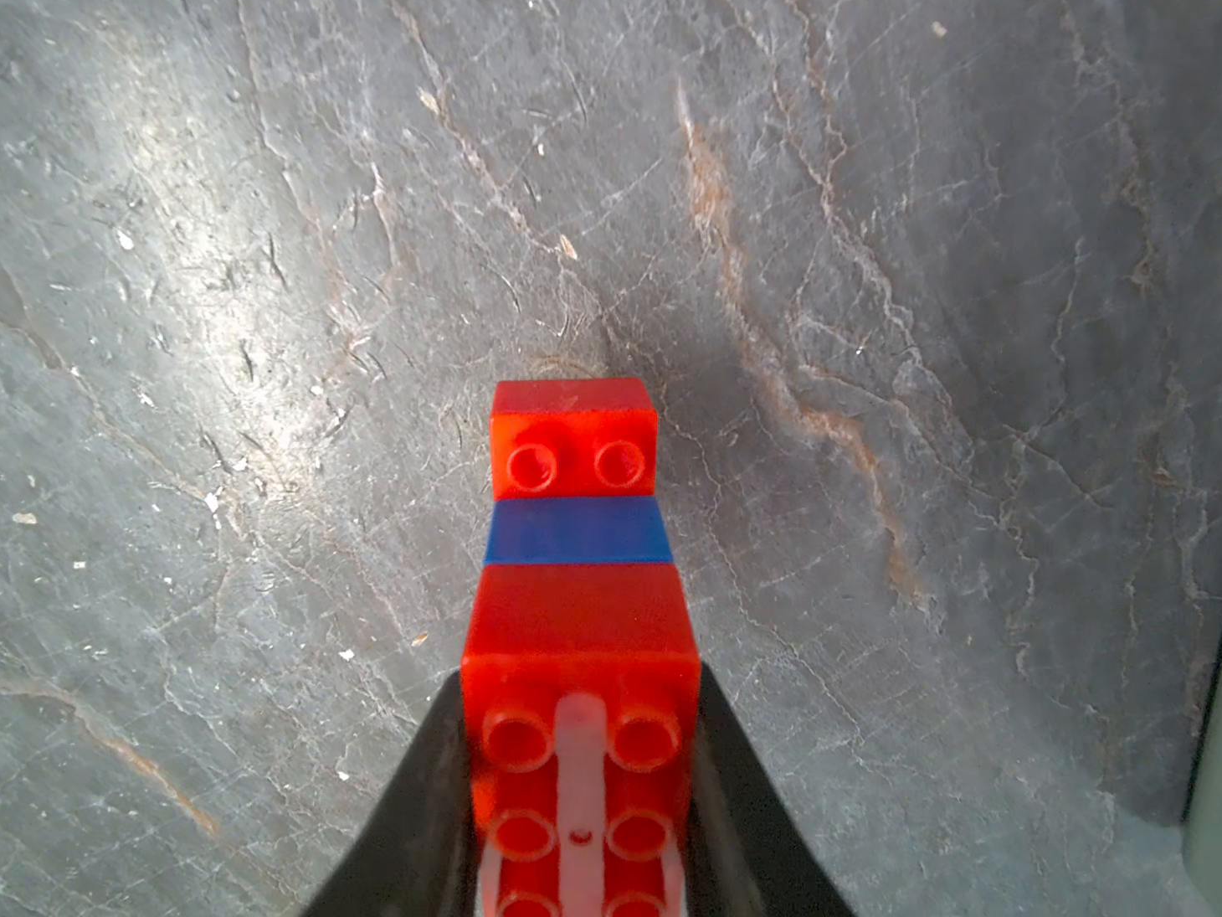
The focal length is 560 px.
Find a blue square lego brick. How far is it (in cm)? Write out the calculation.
Location: (546, 531)
Endpoints: (490, 532), (665, 529)
Span in the image = sqrt((665 - 490)^2 + (532 - 529)^2) = 175 px
True span ≈ 3.0 cm
Distance = focal length * true span / span in the image = 560 * 3.0 / 175 = 9.6 cm
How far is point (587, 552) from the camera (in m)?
0.091
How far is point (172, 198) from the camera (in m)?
0.140
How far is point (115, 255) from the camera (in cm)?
14.4
